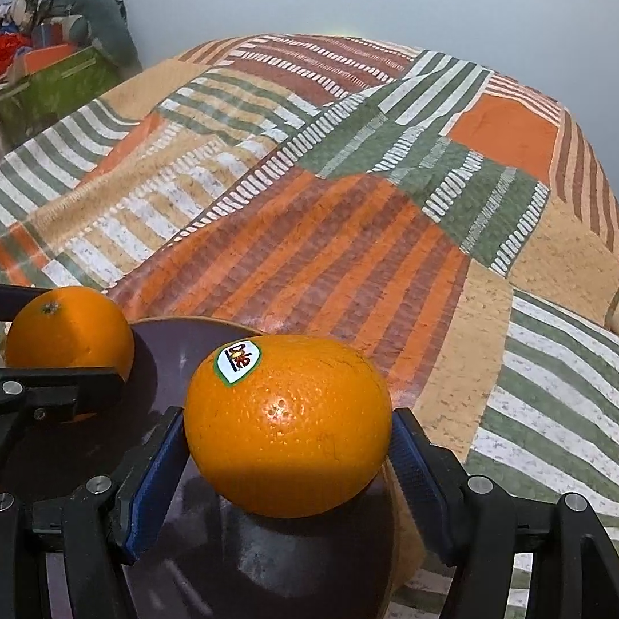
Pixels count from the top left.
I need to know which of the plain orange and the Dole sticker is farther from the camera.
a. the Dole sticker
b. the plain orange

b

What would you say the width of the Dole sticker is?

0.013 m

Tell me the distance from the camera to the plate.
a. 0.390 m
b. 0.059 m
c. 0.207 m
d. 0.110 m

d

